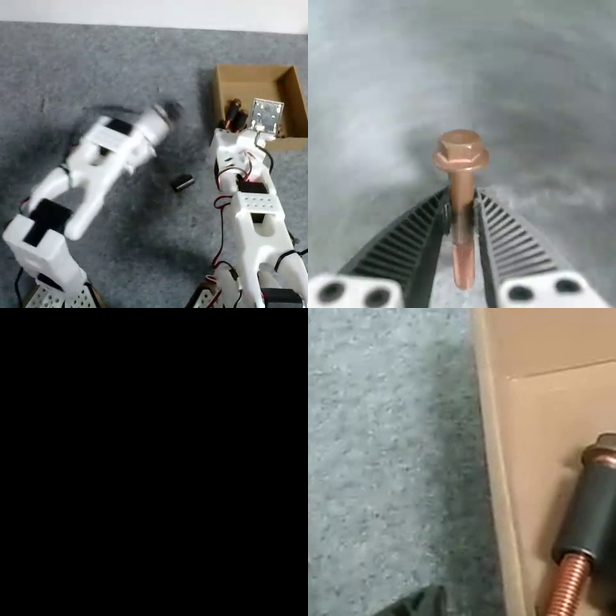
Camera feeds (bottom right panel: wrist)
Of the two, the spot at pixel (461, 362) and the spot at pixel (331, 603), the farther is the spot at pixel (461, 362).
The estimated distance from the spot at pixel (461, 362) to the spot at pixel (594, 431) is 0.073 metres.
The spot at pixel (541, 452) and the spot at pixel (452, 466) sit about 0.035 metres from each other.
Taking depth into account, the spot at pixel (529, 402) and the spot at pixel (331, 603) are 0.111 metres apart.
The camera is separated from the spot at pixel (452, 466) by 0.252 metres.
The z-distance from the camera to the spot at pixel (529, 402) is 0.264 metres.
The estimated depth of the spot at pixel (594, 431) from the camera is 0.249 metres.
